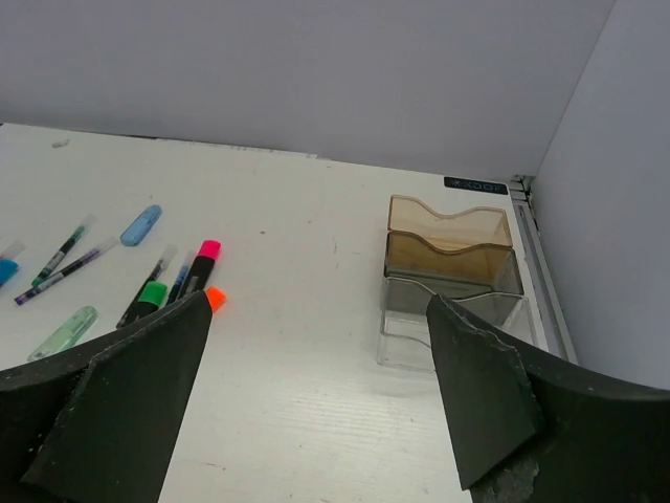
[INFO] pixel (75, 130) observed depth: 84 centimeters.
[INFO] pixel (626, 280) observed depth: 46 centimeters.
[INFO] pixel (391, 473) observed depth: 38 centimeters.
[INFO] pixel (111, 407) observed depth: 9 centimeters.
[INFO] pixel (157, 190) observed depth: 68 centimeters.
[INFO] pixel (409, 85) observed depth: 69 centimeters.
